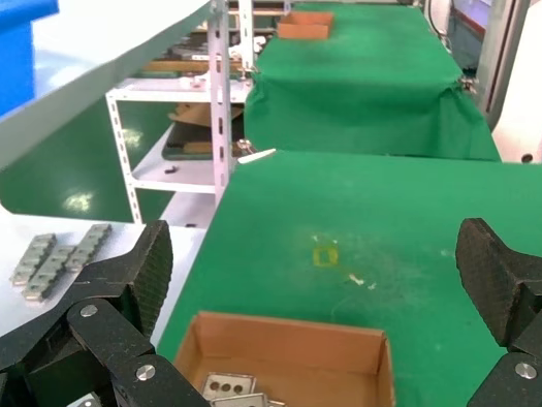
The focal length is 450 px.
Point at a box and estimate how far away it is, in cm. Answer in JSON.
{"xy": [318, 364], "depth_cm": 43.4}
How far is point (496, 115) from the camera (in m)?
1.800
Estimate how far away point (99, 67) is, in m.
0.321
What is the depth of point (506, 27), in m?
1.645
